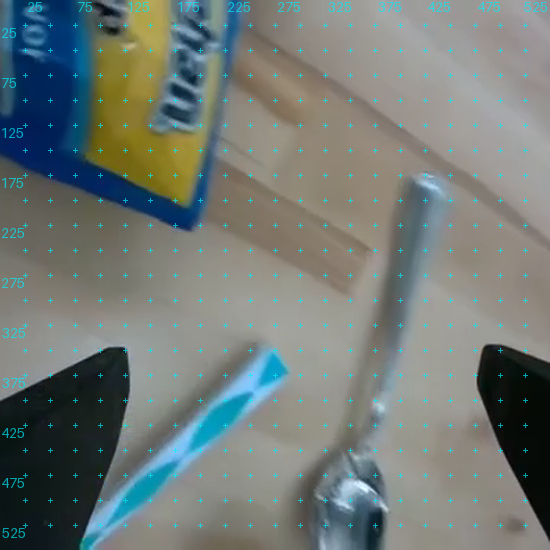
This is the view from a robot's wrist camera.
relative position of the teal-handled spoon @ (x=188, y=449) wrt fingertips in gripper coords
3.6 centimetres to the left, 6.3 centimetres down, 4.9 centimetres forward.
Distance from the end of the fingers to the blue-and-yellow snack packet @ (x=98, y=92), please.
Roughly 8.3 centimetres.
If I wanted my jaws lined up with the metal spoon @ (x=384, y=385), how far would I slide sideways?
4.5 centimetres to the right.
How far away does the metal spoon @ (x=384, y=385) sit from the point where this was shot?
Roughly 22.3 centimetres.
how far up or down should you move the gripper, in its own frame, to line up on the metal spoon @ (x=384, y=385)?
6.5 centimetres down.
